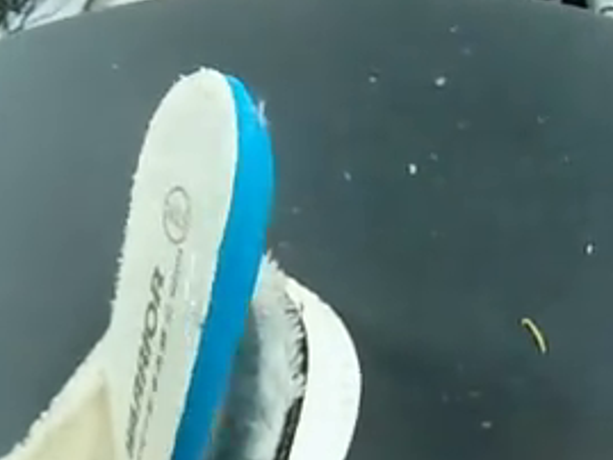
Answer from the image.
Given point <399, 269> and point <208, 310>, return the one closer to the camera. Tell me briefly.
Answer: It's point <208, 310>.
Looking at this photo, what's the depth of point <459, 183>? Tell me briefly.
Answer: Around 17.4cm.
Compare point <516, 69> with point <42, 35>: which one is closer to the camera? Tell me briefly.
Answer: Point <516, 69>.
